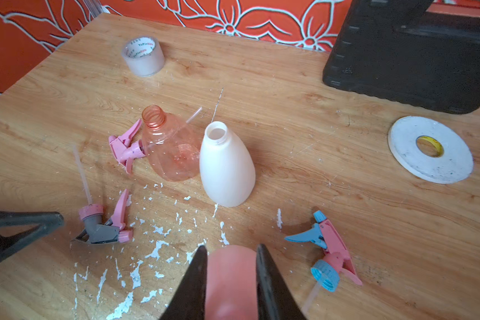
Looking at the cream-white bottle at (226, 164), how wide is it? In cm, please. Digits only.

6.8

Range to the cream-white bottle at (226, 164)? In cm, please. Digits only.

21.8

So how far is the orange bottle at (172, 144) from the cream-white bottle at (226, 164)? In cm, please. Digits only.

9.4

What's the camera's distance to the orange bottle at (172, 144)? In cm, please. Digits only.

26.6

